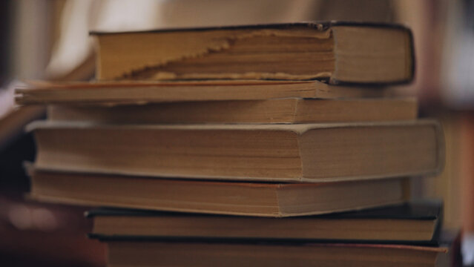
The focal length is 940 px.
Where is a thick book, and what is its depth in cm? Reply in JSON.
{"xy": [244, 149], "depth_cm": 52.1}
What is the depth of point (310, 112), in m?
0.523
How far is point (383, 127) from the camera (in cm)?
55.1
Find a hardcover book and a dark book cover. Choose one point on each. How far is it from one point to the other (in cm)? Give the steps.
Hardcover book: at (261, 53), depth: about 54.9 cm
Dark book cover: at (361, 214), depth: about 53.6 cm
Gap across the image: about 10.9 cm
Depth gap = 54.9 - 53.6 = 1.3 cm
Total distance = sqrt(gap across the image^2 + depth gap^2) = sqrt(10.9^2 + 1.3^2) = 11.0 cm
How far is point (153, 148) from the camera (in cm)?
54.9
